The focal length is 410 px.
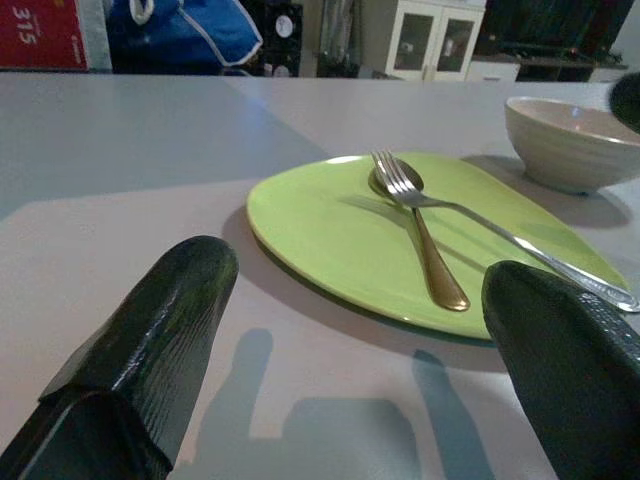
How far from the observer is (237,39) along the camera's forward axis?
0.788 m

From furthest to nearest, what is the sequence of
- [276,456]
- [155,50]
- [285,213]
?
[155,50], [285,213], [276,456]

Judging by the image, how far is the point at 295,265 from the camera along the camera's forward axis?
21.6 centimetres

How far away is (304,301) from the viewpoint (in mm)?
211

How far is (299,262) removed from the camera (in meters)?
0.220

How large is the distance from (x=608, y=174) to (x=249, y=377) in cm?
36.0

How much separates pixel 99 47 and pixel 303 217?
22.65 inches

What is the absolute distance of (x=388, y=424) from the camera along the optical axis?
157 mm

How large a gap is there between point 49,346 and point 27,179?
0.182m

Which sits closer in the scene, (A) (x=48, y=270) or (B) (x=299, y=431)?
(B) (x=299, y=431)

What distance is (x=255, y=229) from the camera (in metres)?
0.240

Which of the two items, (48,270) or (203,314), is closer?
(203,314)

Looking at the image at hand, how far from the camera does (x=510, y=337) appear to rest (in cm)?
8.9

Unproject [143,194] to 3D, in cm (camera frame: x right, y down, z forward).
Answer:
(-13.0, -3.4, 29.2)

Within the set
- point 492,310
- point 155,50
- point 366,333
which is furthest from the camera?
point 155,50

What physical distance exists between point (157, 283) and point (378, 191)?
26.3 cm

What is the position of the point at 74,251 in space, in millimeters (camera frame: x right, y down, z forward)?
(-139, 6, 225)

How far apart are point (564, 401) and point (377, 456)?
91 mm

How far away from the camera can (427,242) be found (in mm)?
262

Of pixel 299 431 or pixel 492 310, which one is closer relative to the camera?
pixel 492 310

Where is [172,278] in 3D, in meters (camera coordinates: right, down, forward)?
(-0.029, 0.007, 0.077)

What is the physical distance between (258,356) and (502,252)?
17.7cm

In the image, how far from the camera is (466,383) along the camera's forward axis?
0.180 m
